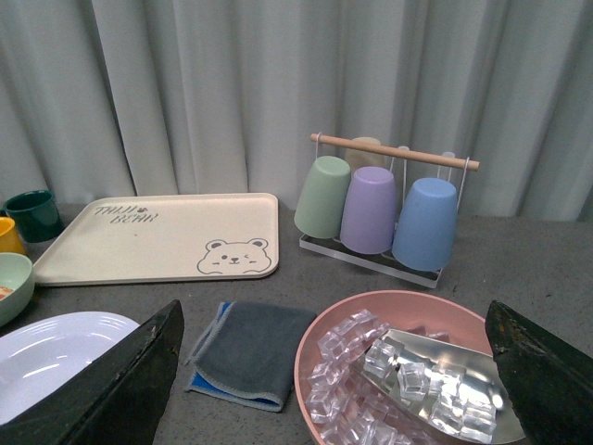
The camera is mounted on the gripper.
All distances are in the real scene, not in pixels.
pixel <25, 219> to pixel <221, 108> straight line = 384 mm
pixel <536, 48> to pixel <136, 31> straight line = 645 mm
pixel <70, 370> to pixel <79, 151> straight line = 452 mm
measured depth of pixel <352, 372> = 328 mm
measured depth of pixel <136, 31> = 582 mm
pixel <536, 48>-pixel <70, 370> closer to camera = Pixel <70, 370>
